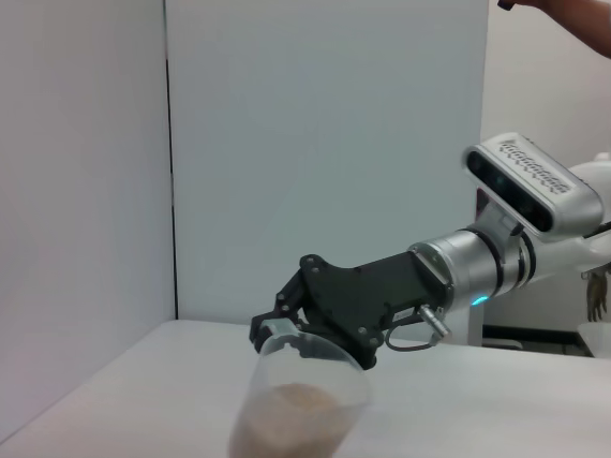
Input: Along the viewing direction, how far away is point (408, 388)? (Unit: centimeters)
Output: 70.2 centimeters.
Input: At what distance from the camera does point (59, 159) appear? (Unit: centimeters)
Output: 64.8 centimeters.
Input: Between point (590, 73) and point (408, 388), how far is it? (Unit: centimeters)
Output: 223.4 centimeters.
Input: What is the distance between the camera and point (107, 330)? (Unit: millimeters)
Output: 757 millimeters.
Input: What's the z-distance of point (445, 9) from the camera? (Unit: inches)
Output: 30.7 inches.
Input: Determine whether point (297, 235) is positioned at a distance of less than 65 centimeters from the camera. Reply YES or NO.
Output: NO.
